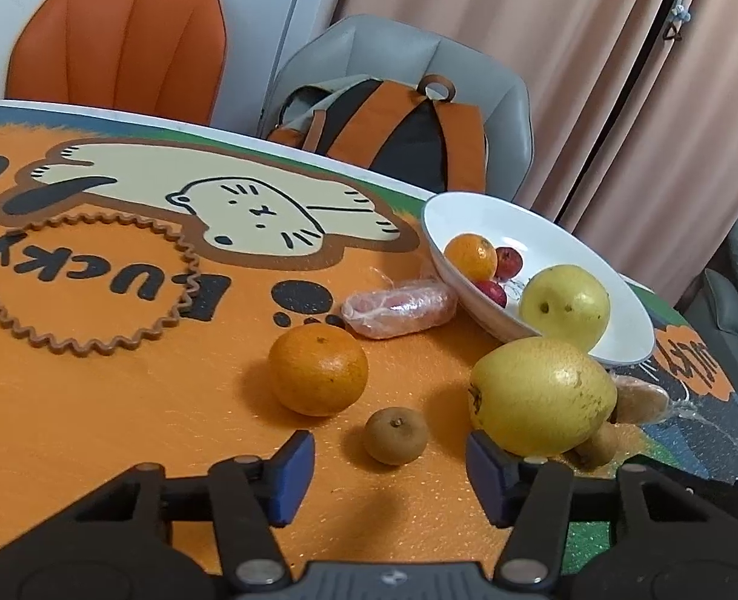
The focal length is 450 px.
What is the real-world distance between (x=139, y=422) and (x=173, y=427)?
1.6 centimetres

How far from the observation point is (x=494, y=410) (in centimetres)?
19.4

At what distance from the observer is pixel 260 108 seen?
3.185ft

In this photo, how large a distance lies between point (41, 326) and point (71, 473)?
0.283ft

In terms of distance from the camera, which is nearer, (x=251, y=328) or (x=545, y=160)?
(x=251, y=328)

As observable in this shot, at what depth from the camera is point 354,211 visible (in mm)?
374

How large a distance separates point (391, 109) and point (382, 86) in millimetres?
59

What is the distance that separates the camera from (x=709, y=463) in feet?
0.860

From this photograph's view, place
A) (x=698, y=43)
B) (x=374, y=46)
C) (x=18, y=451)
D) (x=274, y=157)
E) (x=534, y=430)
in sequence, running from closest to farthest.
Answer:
(x=18, y=451) < (x=534, y=430) < (x=274, y=157) < (x=374, y=46) < (x=698, y=43)

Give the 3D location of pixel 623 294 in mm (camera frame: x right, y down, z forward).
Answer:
(222, -8, 350)

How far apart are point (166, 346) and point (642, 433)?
1.009 feet

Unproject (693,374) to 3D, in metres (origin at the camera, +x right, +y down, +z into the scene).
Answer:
(0.327, 0.070, 0.364)

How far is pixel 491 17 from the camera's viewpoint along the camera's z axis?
1192mm

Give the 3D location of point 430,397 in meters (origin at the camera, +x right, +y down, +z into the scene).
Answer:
(0.032, 0.052, 0.234)

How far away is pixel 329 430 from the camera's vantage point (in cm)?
19.8

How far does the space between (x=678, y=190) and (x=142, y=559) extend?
193.1cm

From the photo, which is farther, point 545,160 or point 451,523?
point 545,160

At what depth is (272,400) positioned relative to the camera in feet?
0.661

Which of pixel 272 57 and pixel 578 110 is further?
pixel 578 110

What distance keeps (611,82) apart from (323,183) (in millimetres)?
1352

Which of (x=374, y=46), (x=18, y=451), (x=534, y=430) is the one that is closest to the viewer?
(x=18, y=451)

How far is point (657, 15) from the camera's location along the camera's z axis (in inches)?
42.20

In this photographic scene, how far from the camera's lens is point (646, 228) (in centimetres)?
155.6
